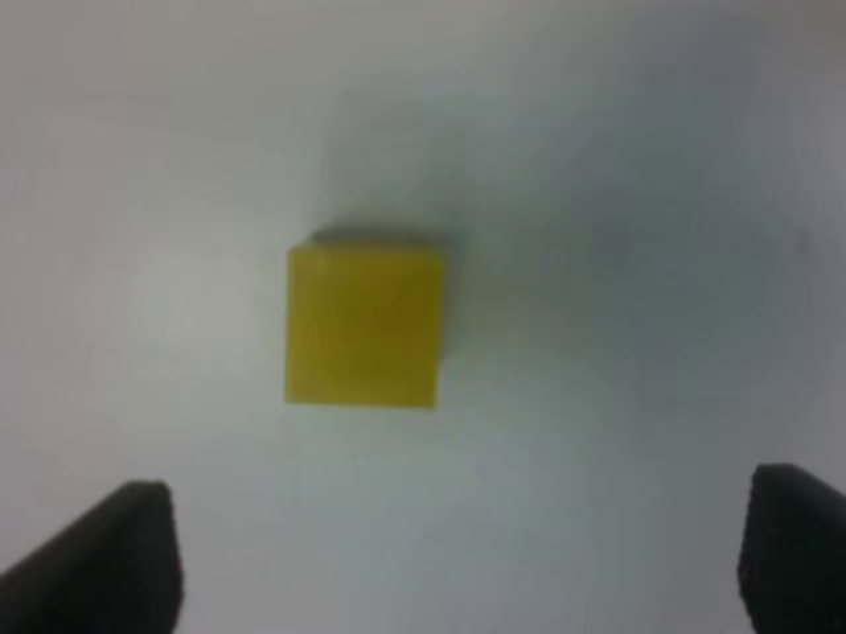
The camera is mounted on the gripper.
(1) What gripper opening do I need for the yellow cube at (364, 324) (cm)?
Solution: 4.0
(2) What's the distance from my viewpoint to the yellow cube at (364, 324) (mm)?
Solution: 208
